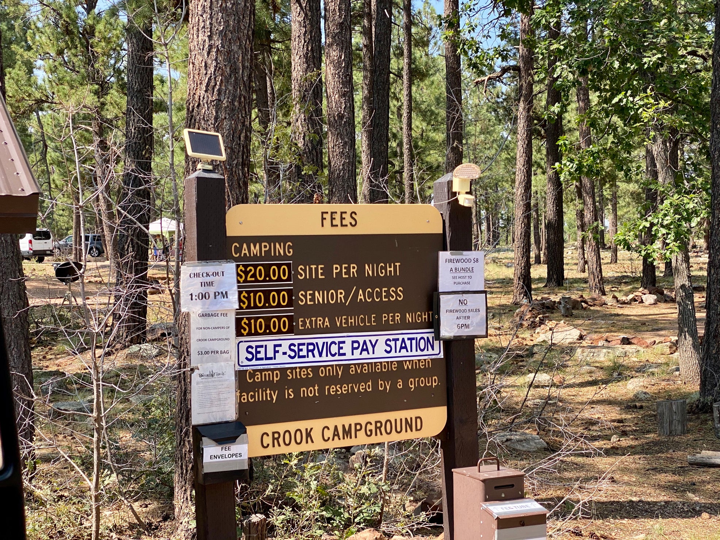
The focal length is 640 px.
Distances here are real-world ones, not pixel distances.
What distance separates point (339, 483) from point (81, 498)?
1.86 m

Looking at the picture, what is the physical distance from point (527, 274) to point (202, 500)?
47.8 ft

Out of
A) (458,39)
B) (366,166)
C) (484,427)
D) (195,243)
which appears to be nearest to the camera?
(195,243)

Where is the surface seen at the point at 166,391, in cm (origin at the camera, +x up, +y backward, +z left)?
(-104, -546, 166)

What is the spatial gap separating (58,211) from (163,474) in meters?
2.45

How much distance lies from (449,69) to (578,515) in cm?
1155

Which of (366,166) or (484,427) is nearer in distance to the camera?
(484,427)

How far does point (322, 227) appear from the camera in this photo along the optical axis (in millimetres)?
3363

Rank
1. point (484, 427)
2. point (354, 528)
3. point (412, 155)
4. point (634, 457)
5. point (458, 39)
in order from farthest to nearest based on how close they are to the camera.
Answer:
point (412, 155) → point (458, 39) → point (634, 457) → point (484, 427) → point (354, 528)

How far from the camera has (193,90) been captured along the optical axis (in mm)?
4434

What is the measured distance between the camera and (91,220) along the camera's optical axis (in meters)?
9.73

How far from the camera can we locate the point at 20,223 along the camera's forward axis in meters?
2.26

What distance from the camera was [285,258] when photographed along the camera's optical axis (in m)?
3.27

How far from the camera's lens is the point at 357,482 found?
14.9 ft

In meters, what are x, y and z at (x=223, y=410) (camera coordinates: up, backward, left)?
(-0.66, -3.02, 0.64)

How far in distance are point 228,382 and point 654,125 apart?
834cm

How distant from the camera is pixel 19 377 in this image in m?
5.19

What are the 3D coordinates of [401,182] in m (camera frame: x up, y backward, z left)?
(2.31, -16.92, -1.09)

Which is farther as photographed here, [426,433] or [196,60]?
[196,60]

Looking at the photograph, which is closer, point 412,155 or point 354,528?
point 354,528

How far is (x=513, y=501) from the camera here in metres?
3.04

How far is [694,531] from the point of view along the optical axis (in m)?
4.62

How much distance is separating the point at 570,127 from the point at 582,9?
20.6 meters
